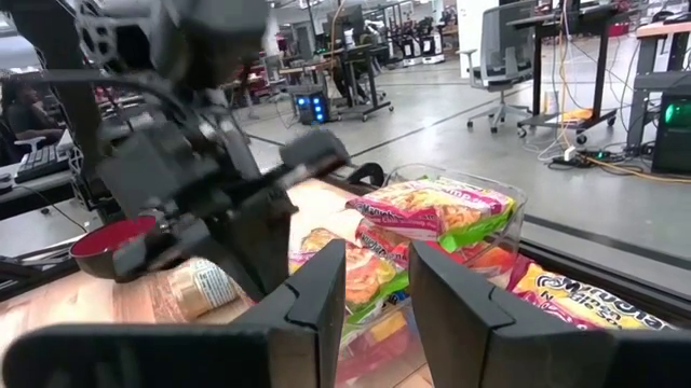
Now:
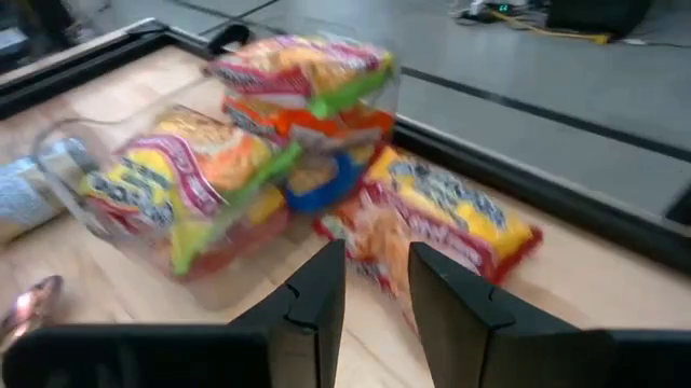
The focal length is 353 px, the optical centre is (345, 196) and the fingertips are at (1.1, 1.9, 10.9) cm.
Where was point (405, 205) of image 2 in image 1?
[564, 311]
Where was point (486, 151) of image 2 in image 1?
[639, 277]
